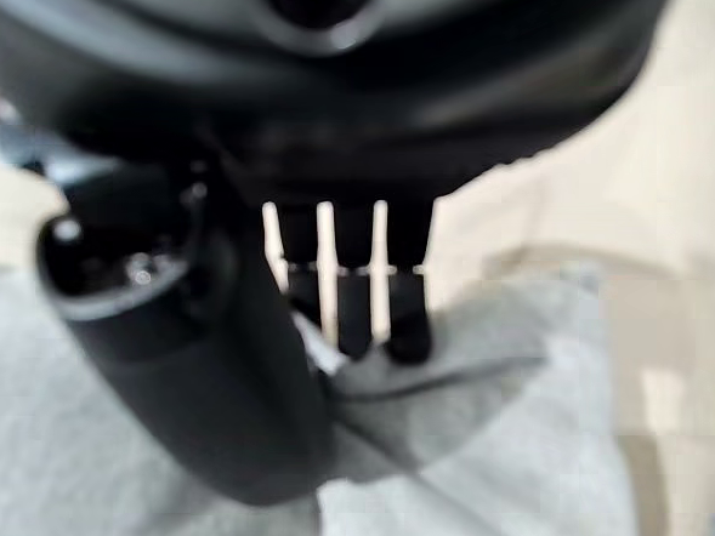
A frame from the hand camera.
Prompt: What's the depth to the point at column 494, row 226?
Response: 309 millimeters

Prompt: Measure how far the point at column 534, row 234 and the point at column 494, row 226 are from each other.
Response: 32 millimeters

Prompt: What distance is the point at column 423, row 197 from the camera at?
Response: 91 millimeters

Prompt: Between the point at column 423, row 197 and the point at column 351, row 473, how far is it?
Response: 94 millimeters

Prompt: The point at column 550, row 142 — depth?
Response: 71 millimeters

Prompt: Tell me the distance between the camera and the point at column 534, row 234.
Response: 289 millimeters

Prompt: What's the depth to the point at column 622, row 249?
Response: 260 millimeters

